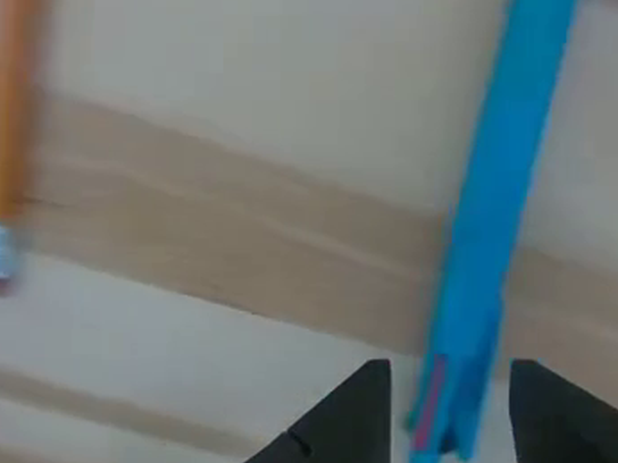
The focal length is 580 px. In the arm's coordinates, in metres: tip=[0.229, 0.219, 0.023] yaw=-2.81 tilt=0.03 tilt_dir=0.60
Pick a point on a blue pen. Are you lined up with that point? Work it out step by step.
Blue pen: at (484, 226)
Where the gripper would land: (446, 320)
Gap right in the image: about 0.007 m
Gap up in the image: about 0.022 m
Image right, in the arm's axes = (cos(yaw), sin(yaw)) = (cos(-2.81), sin(-2.81)) = (-0.946, -0.326)
Image up, in the arm's axes = (-sin(yaw), cos(yaw)) = (0.326, -0.946)
Move = gap right * image right + gap up * image up = 0.007 * (-0.946, -0.326) + 0.022 * (0.326, -0.946) = (0.001, -0.023) m
Target = tip + move = (0.229, 0.219) + (0.001, -0.023) = (0.230, 0.196) m
Length of the move = sqrt(0.001^2 + (-0.023)^2) = 0.023 m
Lined up (within 0.02 m)? 0.023 >= 0.02, so no
